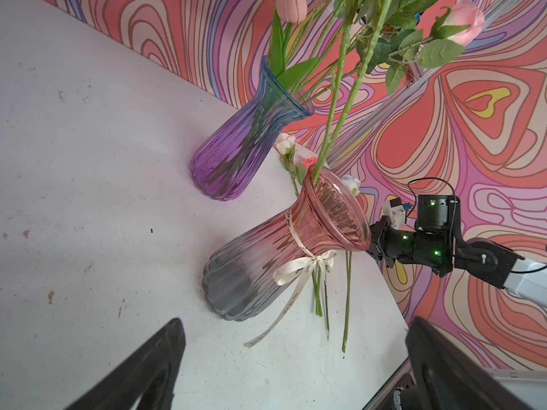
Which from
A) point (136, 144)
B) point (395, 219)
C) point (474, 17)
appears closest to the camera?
point (474, 17)

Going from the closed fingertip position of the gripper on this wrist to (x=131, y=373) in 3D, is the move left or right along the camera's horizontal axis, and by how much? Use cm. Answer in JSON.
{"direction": "left", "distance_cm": 5.1}

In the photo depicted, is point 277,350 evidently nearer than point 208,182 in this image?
Yes

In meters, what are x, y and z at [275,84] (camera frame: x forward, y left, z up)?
(0.291, -0.004, 0.143)

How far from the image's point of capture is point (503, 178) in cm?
58.7

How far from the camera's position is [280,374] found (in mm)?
331

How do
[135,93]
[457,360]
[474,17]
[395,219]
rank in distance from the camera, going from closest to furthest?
[457,360] < [474,17] < [135,93] < [395,219]

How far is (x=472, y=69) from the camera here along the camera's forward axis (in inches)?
26.73

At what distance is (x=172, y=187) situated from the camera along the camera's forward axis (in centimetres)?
38.3

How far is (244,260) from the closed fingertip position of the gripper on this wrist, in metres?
0.185

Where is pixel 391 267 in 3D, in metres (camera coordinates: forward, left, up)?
(0.479, -0.260, -0.126)

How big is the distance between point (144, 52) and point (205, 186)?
369 millimetres

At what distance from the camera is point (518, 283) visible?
0.318 meters

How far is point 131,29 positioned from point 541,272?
33.32 inches

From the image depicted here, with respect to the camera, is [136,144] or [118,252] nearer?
[118,252]

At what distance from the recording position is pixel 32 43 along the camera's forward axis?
0.362 metres

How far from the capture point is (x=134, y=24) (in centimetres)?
50.3

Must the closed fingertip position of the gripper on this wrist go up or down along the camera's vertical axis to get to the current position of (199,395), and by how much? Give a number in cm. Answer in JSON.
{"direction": "down", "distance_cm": 14.3}

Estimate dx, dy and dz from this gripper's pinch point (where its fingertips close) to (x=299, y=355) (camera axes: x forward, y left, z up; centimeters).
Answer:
(27.4, -3.5, -17.6)

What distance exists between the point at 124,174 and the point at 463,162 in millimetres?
870

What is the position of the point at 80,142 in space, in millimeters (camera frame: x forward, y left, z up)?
(329, 251, 78)

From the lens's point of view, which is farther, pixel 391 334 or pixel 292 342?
pixel 391 334

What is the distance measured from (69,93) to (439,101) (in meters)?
0.964

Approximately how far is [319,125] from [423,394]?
2.878 feet

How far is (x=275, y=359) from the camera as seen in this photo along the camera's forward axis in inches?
13.33

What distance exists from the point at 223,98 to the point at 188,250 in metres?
0.487

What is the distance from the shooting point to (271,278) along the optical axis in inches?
10.25
